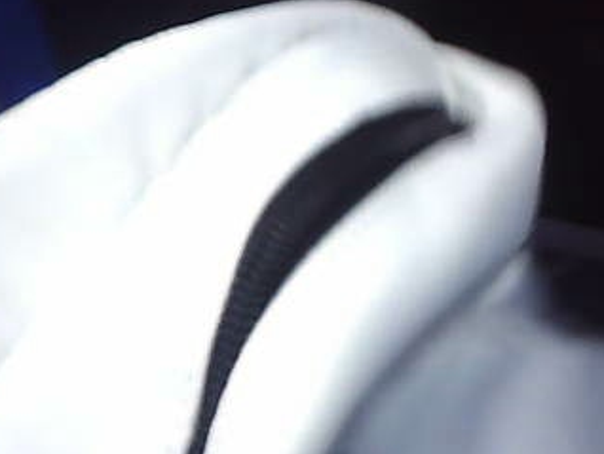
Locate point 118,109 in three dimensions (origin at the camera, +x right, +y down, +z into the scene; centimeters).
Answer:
(-3.2, -2.1, 14.9)

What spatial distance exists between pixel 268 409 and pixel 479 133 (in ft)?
0.282

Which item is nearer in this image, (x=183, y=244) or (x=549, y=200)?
(x=183, y=244)

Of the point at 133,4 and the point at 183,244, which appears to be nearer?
the point at 183,244

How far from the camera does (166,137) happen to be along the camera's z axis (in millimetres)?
154

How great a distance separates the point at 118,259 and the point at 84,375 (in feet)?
0.069

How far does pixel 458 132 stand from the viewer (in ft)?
0.596

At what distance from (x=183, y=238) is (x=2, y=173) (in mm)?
31

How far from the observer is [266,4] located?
0.338 m

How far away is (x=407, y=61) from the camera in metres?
0.182

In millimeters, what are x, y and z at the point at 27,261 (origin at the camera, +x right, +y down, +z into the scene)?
(-44, 5, 138)

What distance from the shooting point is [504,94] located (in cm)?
19.0

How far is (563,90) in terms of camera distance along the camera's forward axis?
30.8 centimetres

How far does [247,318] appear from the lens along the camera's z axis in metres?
0.132

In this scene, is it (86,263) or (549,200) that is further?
(549,200)

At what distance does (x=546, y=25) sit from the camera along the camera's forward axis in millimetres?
292

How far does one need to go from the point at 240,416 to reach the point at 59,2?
1.025ft

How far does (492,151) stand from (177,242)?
0.076 m

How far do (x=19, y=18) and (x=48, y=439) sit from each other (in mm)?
549

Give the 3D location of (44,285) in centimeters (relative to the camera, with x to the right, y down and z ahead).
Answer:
(-4.1, 0.9, 13.9)

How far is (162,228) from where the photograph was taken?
14.1 cm
